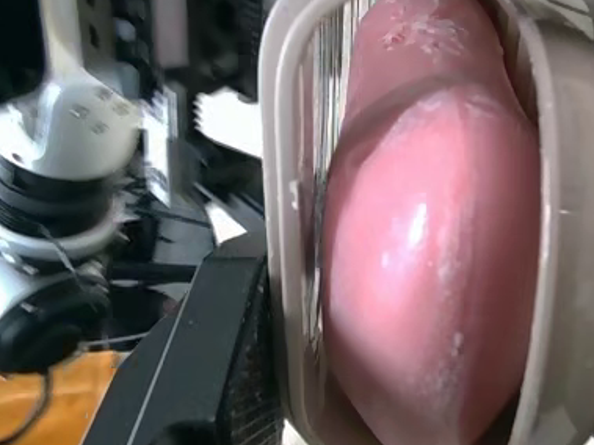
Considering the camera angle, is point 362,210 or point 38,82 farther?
point 38,82

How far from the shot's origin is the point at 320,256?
68 mm

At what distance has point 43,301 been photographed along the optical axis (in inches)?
12.37

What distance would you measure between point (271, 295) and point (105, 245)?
27.7cm

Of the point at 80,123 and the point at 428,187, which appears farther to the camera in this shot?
the point at 80,123

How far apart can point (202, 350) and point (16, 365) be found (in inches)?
11.57

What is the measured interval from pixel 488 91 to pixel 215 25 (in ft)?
0.390

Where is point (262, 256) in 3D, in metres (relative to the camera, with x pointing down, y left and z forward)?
(0.004, 0.004, 0.075)

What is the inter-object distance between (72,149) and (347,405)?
0.237m

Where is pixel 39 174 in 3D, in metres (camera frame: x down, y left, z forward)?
(-0.022, 0.116, 0.293)

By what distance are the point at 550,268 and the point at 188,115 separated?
14.3 cm

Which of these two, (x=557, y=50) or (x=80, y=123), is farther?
(x=80, y=123)

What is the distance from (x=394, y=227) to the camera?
0.190 feet

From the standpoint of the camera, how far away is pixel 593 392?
5.9 centimetres

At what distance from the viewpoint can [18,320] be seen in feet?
1.024

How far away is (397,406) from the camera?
6.2 centimetres

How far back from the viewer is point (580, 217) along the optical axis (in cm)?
5.4

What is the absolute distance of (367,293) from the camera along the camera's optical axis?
0.199ft

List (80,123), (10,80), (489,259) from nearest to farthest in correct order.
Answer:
1. (489,259)
2. (10,80)
3. (80,123)

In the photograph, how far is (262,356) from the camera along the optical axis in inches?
2.65

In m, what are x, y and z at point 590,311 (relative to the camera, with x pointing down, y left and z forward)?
(0.008, -0.028, 0.056)

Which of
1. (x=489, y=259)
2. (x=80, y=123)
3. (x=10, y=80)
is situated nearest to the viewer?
(x=489, y=259)
